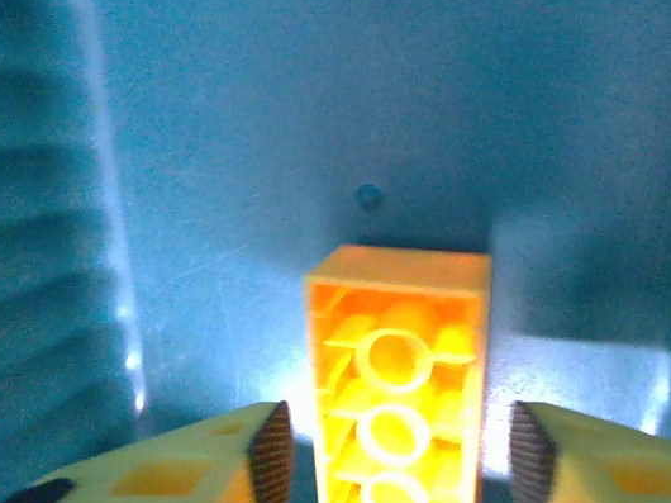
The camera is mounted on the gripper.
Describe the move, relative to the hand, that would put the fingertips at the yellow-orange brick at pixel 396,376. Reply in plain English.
About 0.1 cm to the left, 1.0 cm up and 0.2 cm forward.
